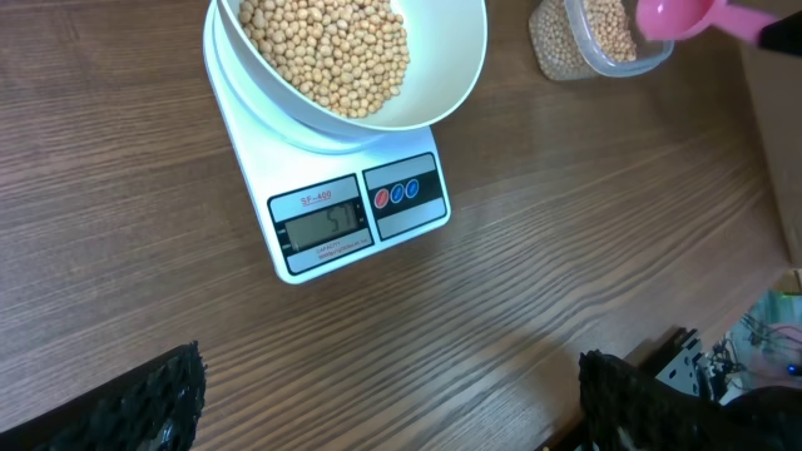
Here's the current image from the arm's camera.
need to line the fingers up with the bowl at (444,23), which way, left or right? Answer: Right, as far as I can tell.
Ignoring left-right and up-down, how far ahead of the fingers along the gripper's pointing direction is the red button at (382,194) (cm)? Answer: The red button at (382,194): 21.6 centimetres.
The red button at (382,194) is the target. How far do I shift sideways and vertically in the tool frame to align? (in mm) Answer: The in-plane displacement from the gripper axis to the red button at (382,194) amounts to 14 millimetres to the left and 41 millimetres down.
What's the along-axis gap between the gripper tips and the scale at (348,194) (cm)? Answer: Around 20.2 centimetres to go.
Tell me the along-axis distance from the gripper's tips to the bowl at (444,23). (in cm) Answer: Estimated 24.5 centimetres.
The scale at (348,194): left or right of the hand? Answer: Pretty sure it's left.
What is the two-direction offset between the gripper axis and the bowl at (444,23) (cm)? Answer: To line the gripper up with the bowl at (444,23) in its own frame, it should move 3.0 centimetres to the right and 7.6 centimetres up.
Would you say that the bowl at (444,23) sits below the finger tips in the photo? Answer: No.
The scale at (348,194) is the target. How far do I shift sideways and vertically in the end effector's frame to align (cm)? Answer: The in-plane displacement from the gripper axis to the scale at (348,194) amounts to 3.8 centimetres to the left and 3.6 centimetres down.
